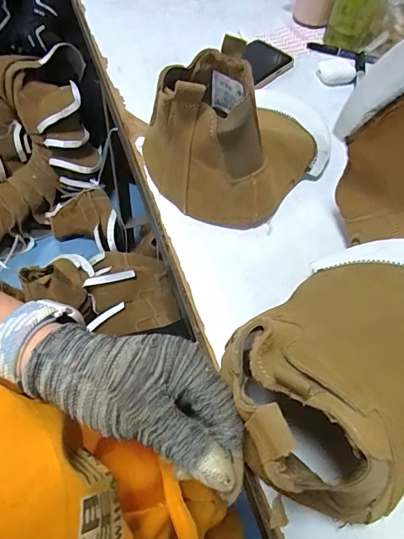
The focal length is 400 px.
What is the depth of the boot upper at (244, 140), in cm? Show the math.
Edge pixels: (160, 74), (284, 199)
Physical span ≈ 18.5 cm
Span in pixels = √((284 - 160)² + (199 - 74)²) = 176 px
Distance from the camera = focal length × physical span / span in pixels = 400 × 18.5 / 176 = 42.0 cm
